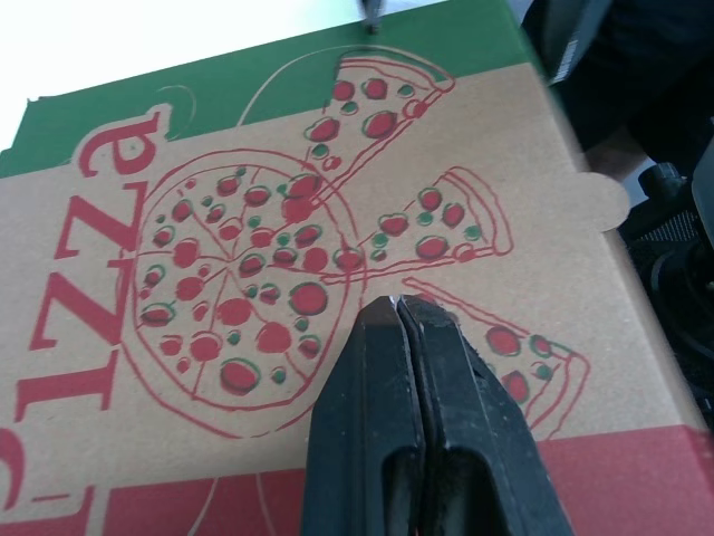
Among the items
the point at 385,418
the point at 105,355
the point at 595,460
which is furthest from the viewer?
the point at 105,355

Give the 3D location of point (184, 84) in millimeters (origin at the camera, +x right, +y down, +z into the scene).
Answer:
(-65, -68, 164)

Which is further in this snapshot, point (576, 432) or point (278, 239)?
point (278, 239)

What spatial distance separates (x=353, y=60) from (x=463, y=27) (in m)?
0.042

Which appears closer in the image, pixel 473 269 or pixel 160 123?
pixel 473 269

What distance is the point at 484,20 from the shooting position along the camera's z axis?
154 millimetres

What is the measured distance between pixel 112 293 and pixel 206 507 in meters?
0.069

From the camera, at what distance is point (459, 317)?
0.104m

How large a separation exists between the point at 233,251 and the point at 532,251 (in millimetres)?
82

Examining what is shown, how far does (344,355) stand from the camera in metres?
0.075

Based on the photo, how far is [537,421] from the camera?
0.293ft

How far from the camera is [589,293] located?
0.099 m

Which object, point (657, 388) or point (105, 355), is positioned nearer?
point (657, 388)

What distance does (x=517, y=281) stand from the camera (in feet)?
0.345

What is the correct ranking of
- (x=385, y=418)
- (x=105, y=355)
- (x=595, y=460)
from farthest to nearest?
(x=105, y=355)
(x=595, y=460)
(x=385, y=418)

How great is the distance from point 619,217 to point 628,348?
0.105 ft

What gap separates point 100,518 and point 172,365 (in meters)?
0.037

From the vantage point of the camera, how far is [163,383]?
0.113 meters

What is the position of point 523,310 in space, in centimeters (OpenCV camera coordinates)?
(3.8, 1.0, 10.1)

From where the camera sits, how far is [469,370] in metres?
0.068

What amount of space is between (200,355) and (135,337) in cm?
2.2

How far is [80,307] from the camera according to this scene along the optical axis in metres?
0.130

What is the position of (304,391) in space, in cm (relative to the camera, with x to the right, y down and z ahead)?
(-1.2, 2.9, 10.1)
